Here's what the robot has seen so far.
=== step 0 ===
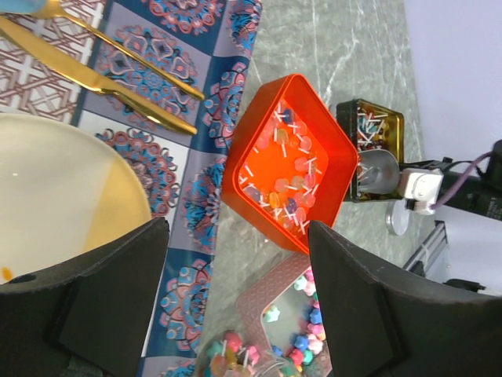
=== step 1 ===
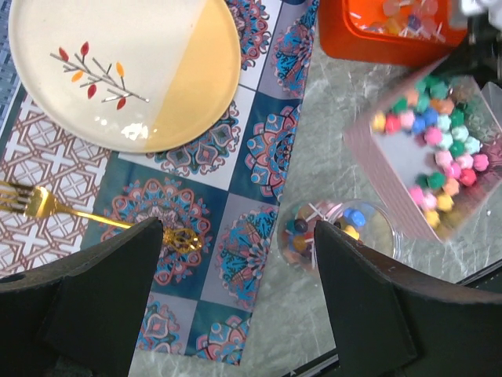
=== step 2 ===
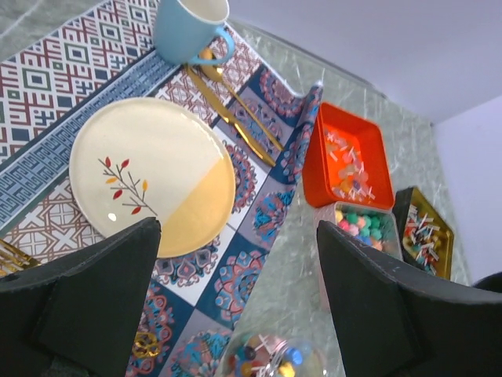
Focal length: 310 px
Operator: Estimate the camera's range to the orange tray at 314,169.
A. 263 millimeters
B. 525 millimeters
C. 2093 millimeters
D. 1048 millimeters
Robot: B
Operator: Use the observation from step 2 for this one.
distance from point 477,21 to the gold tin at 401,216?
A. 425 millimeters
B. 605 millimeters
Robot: A
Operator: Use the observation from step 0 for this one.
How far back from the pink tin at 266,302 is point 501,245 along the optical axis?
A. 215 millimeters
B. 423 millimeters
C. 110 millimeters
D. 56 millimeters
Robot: B
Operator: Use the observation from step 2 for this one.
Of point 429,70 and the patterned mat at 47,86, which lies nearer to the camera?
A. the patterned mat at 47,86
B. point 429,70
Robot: A
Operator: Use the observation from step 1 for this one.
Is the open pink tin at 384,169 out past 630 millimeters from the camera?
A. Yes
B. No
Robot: B
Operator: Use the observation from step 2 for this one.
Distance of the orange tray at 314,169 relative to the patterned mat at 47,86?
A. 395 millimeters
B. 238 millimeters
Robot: A
